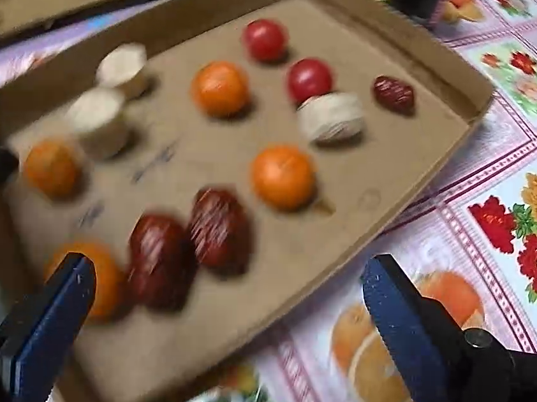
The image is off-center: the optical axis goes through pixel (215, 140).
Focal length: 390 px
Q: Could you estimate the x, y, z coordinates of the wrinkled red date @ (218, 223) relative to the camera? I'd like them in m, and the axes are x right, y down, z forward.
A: (-0.004, 0.033, 0.180)
